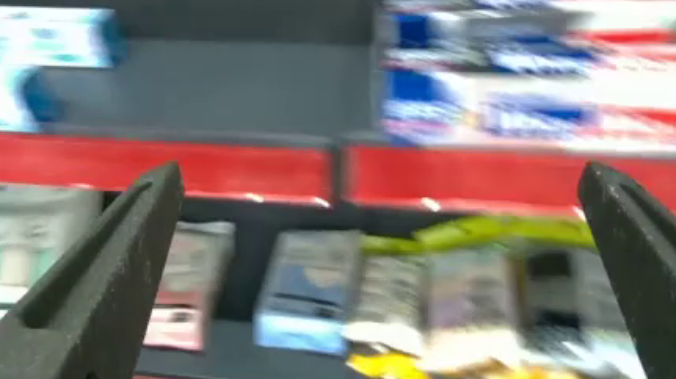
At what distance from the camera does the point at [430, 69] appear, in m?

0.315

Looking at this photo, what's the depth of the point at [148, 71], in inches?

17.3

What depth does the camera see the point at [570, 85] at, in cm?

30.4

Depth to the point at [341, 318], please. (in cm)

67.0

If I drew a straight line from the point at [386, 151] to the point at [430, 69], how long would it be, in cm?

6.3

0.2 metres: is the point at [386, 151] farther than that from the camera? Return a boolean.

true

